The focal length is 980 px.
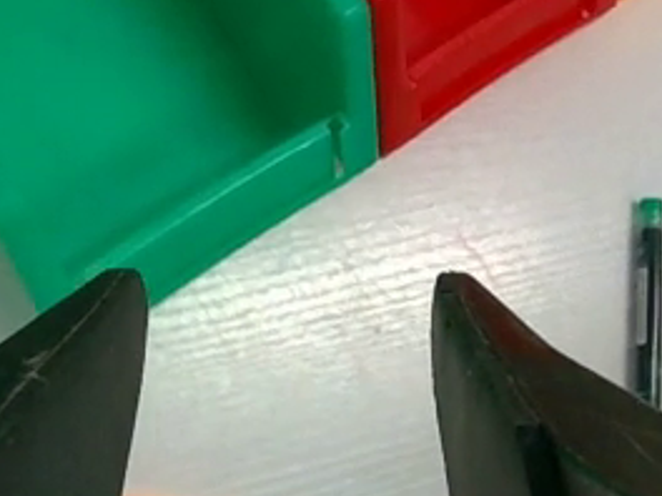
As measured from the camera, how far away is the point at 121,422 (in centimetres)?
13.4

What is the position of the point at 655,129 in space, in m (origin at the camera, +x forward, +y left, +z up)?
(0.401, -0.133, 0.049)

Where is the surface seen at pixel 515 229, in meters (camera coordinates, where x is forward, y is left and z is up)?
(0.371, -0.069, 0.007)

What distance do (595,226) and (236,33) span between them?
159mm

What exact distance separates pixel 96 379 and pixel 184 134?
0.219 meters

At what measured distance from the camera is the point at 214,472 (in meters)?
0.319

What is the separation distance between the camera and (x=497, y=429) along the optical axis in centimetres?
9.3

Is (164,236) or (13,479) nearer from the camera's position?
(13,479)

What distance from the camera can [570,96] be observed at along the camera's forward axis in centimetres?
38.9

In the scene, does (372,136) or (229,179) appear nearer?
(229,179)

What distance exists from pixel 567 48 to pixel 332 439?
0.602 feet

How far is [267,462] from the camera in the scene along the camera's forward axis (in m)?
0.325

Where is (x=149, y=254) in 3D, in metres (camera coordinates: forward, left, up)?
(0.283, 0.052, -0.001)

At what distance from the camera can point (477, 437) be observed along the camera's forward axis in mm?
106

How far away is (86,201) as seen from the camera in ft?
1.041

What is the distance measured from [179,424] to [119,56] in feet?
0.406

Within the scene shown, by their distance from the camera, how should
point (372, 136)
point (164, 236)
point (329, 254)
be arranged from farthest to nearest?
point (329, 254) → point (372, 136) → point (164, 236)

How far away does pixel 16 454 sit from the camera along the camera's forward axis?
0.090m

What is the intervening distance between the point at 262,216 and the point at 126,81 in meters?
0.070

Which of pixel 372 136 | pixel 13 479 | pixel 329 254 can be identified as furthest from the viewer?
pixel 329 254

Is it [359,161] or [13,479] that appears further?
[359,161]

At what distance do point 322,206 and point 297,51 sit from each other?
64 mm

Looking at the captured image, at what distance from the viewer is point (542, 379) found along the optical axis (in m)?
0.099
